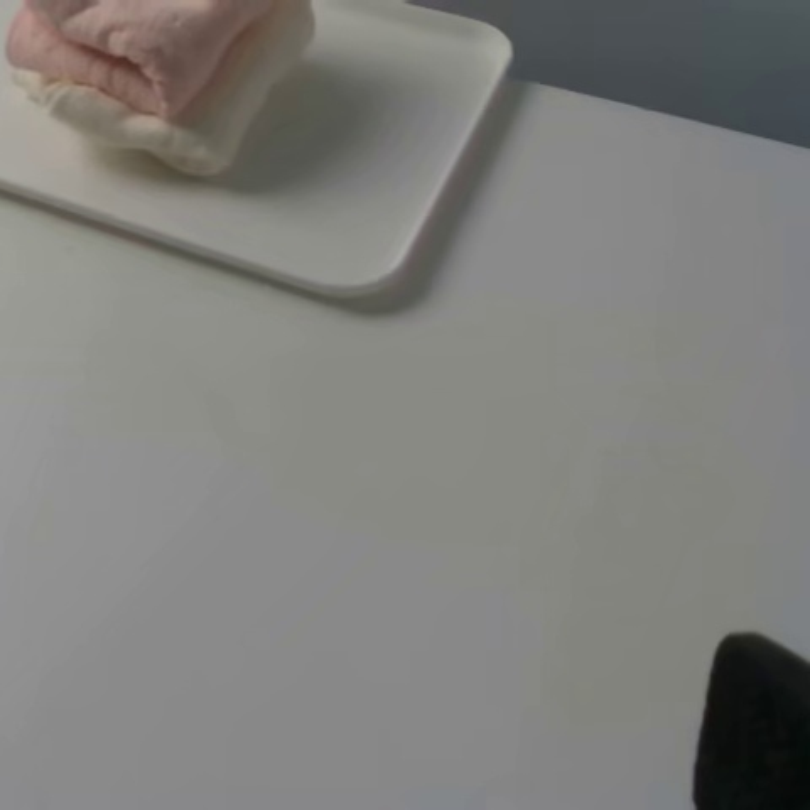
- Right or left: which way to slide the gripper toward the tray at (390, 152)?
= right
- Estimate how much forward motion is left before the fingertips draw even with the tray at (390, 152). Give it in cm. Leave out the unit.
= 44
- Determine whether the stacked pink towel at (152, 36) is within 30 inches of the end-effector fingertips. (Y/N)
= Y
